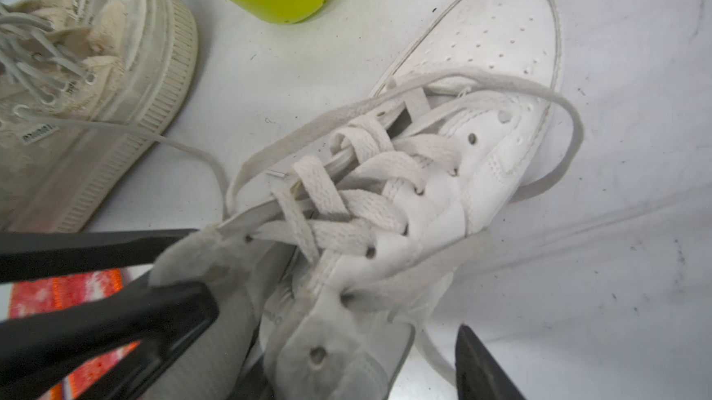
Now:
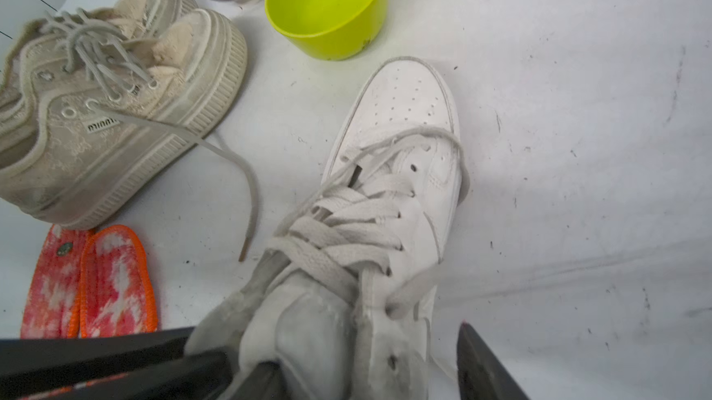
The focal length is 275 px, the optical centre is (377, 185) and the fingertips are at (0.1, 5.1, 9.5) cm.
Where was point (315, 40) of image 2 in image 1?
out of view
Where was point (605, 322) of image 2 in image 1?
[632, 285]
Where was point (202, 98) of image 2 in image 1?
[150, 87]
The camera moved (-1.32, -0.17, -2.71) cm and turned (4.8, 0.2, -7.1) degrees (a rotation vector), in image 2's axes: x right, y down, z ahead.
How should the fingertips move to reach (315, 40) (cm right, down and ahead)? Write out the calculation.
Same point in image 1: out of view, so can't triangulate
Depth by eye ≈ 22.8 cm
Right of the camera ≈ -5.2 cm
Down from the camera ≈ -11.2 cm
From the fingertips = (right, down, depth) − fingertips = (-5.2, -11.2, 22.8) − (0.1, 5.1, 9.5) = (-5.3, -16.3, 13.3) cm
Would the fingertips close on that exact spot? no
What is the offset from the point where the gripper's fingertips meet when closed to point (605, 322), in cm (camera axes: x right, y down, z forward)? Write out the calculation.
Same point in image 1: (632, 285)
Lens distortion: small, but non-square pixels can throw off triangulation
Depth by eye ≈ 15.7 cm
Right of the camera ≈ 13.1 cm
Down from the camera ≈ 7.4 cm
From the fingertips = (right, down, depth) − fingertips = (13.1, 7.4, 15.7) − (0.1, 5.1, 9.5) = (13.0, 2.3, 6.2) cm
Would the fingertips close on that exact spot? no
